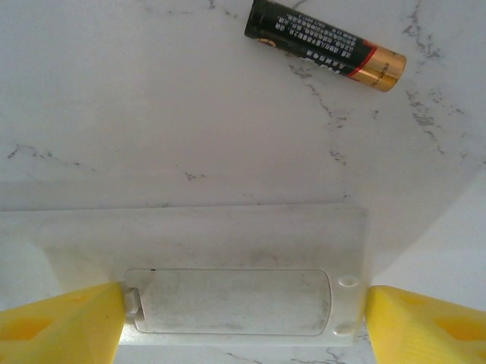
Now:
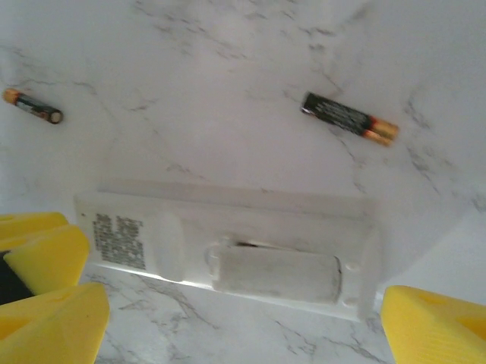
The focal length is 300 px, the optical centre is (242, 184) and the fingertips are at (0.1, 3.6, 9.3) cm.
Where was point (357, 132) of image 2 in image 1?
[343, 68]
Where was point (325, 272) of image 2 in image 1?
[310, 294]
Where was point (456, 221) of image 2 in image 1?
[461, 193]
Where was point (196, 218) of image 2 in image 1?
[76, 241]
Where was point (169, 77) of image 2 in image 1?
out of view
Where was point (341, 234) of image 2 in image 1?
[326, 235]
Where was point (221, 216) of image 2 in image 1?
[122, 231]
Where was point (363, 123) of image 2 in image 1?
[354, 53]
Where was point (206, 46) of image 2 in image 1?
out of view
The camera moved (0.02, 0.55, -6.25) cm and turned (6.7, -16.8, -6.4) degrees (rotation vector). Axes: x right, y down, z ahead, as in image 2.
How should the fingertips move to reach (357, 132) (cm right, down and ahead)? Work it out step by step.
Same point in image 1: (343, 68)
Lens distortion: small
With the camera's turn undone = (343, 68) rotated by (-6.7, 16.8, 6.4) degrees = (461, 110)
Parallax in x = 461 - 357 = 104 px
Pixels from centre = 461 - 242 = 219 px
Depth = (focal length * move right - pixels from centre * move ahead) / parallax = (300 * 0.02 - 219 * (-6.25)) / 104 = (6 - (-1368.75)) / 104 = 1374.75 / 104 = 13.2 cm
Right of the camera = (x - centre x) * depth / focal length = (357 - 242) * 13.2 / 300 = 5.1 cm
Down from the camera = (y - centre y) * depth / focal length = (132 - 184) * 13.2 / 300 = -2.3 cm
From the fingertips = (right, down, depth) - fingertips = (5.1, -2.3, 13.2) - (0.1, 3.6, 9.3) = (5.0, -5.9, 3.9) cm
Between the fingers? no
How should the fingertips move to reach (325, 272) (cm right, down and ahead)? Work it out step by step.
Same point in image 1: (310, 294)
Lens distortion: small
With the camera's turn undone = (310, 294) rotated by (-6.7, 16.8, 6.4) degrees = (401, 366)
Parallax in y = 366 - 272 = 94 px
Pixels from centre = 366 - 184 = 182 px
Depth = (focal length * move down - pixels from centre * move ahead) / parallax = (300 * 0.55 - 182 * (-6.25)) / 94 = (165 - (-1137.5)) / 94 = 1302.5 / 94 = 13.9 cm
Right of the camera = (x - centre x) * depth / focal length = (325 - 242) * 13.9 / 300 = 3.8 cm
Down from the camera = (y - centre y) * depth / focal length = (272 - 184) * 13.9 / 300 = 4.1 cm
From the fingertips = (right, down, depth) - fingertips = (3.8, 4.1, 13.9) - (0.1, 3.6, 9.3) = (3.7, 0.5, 4.6) cm
Between the fingers? no
